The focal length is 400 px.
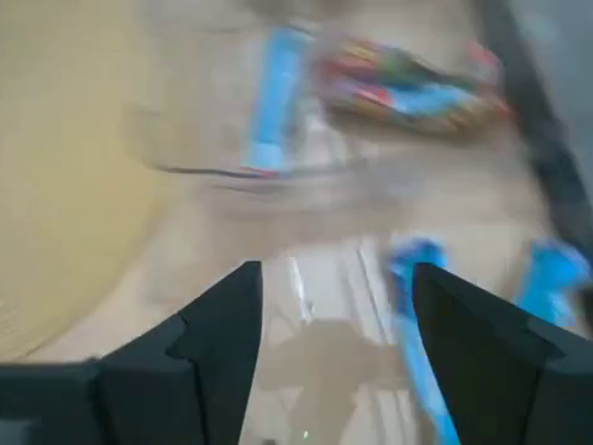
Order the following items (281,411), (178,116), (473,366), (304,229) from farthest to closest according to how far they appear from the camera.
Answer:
(178,116), (304,229), (281,411), (473,366)

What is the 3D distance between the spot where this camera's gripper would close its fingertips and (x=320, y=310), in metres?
0.164

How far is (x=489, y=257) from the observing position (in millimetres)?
272

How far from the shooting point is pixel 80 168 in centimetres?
30.4

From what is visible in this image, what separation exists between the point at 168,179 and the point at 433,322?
250 millimetres

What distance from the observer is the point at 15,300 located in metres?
0.278

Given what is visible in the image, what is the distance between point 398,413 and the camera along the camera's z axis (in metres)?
0.249

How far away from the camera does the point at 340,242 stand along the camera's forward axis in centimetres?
28.0

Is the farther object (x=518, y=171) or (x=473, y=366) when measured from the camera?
(x=518, y=171)

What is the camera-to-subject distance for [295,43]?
0.290m

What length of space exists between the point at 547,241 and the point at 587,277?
0.117ft

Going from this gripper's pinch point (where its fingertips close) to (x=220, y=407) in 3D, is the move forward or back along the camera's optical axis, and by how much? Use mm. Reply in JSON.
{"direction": "back", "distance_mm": 35}

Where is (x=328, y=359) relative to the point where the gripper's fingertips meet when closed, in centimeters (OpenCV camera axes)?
(1.0, 7.1, 15.0)

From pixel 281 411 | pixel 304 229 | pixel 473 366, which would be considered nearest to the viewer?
pixel 473 366

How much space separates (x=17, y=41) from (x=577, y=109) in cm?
44.3

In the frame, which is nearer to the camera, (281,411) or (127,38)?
(281,411)

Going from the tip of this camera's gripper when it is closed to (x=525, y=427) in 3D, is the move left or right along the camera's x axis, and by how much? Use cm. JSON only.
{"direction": "right", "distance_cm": 2.4}

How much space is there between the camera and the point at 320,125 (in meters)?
0.306

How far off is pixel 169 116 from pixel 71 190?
0.304 ft

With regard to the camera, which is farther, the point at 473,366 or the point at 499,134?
the point at 499,134

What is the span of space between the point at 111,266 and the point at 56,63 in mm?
184

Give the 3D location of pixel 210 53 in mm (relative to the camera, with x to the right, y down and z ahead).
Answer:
(-71, -139, 327)

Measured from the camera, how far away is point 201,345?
0.213 ft

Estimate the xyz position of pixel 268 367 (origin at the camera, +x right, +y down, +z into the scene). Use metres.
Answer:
(-0.018, 0.094, 0.260)

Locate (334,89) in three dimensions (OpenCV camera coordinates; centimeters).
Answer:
(2.9, -10.1, 30.3)

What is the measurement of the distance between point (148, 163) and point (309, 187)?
12.3 cm

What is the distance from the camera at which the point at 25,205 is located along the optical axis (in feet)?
0.975
